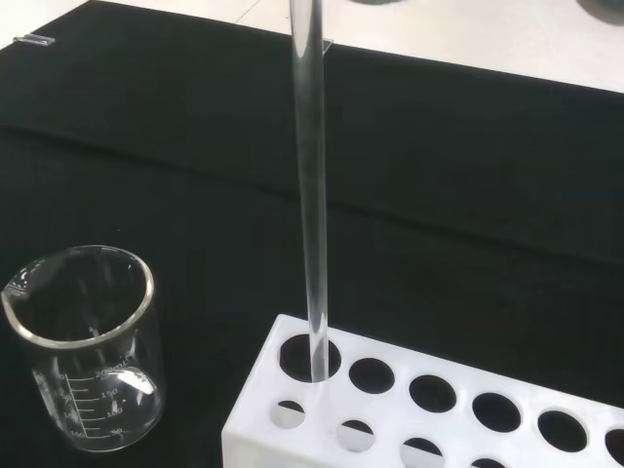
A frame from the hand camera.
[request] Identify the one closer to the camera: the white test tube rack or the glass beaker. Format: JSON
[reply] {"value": "white test tube rack"}
